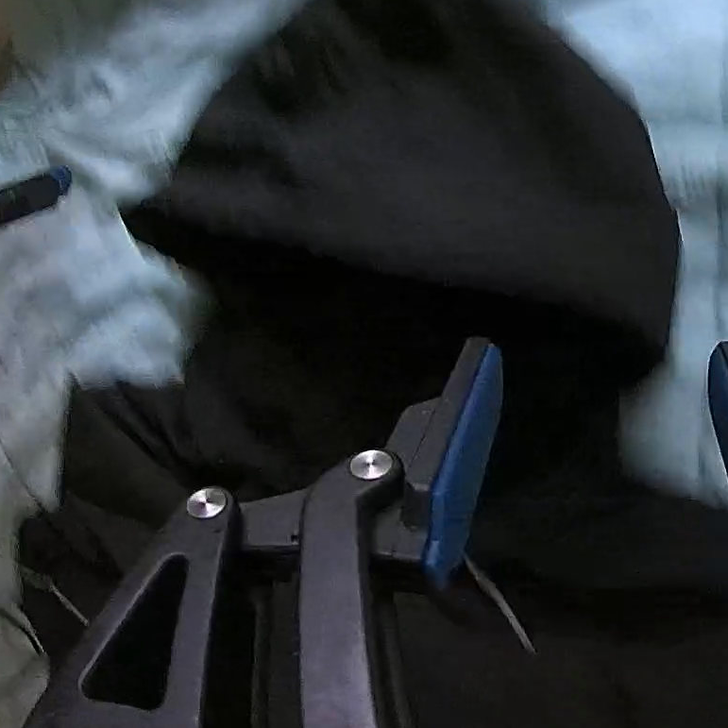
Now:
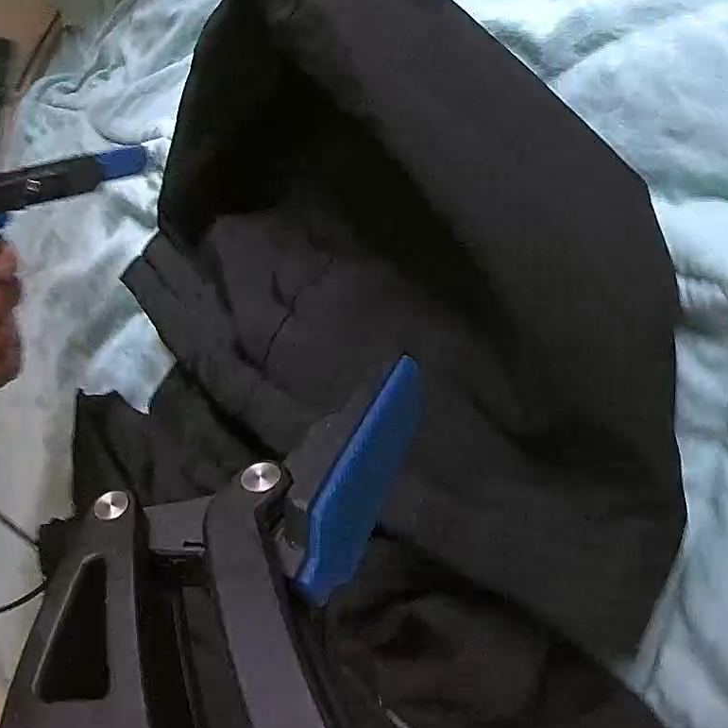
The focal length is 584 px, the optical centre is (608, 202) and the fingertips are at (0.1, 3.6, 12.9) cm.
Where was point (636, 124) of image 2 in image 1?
[630, 80]
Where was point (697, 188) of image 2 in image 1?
[678, 116]
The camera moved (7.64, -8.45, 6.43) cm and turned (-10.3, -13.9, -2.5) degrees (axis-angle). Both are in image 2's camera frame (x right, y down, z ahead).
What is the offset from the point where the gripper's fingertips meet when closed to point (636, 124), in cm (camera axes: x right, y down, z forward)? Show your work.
In image 1: (630, 80)
Lens distortion: small
Without the rotation = (630, 80) rotated by (10.3, 13.9, 2.5) degrees = (791, -39)
Shift in y = -39 - 124 = -163 px
Pixels from centre = -39 - 202 = -241 px
Depth = (focal length * move down - pixels from centre * move ahead) / shift = (584 * (-8.45) - (-241) * 6.43) / (-163) = (-4934.8 - (-1549.63)) / (-163) = -3385.17 / (-163) = 20.8 cm
Right of the camera = (x - centre x) * depth / focal length = (636 - 608) * 20.8 / 584 = 1.0 cm
Down from the camera = (y - centre y) * depth / focal length = (124 - 202) * 20.8 / 584 = -2.8 cm
From the fingertips = (right, down, depth) - fingertips = (1.0, -2.8, 20.8) - (0.1, 3.6, 12.9) = (0.9, -6.4, 7.9) cm
If I closed now, would that point be between the fingertips? no
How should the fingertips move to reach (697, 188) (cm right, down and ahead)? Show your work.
In image 1: (678, 116)
Lens distortion: small
Without the rotation = (678, 116) rotated by (10.3, 13.9, 2.5) degrees = (843, 2)
Shift in y = 2 - 188 = -186 px
Pixels from centre = 2 - 202 = -200 px
Depth = (focal length * move down - pixels from centre * move ahead) / shift = (584 * (-8.45) - (-200) * 6.43) / (-186) = (-4934.8 - (-1286)) / (-186) = -3648.8 / (-186) = 19.6 cm
Right of the camera = (x - centre x) * depth / focal length = (697 - 608) * 19.6 / 584 = 3.0 cm
Down from the camera = (y - centre y) * depth / focal length = (188 - 202) * 19.6 / 584 = -0.5 cm
From the fingertips = (right, down, depth) - fingertips = (3.0, -0.5, 19.6) - (0.1, 3.6, 12.9) = (2.9, -4.1, 6.7) cm
If I closed now, would that point be between the fingertips? no
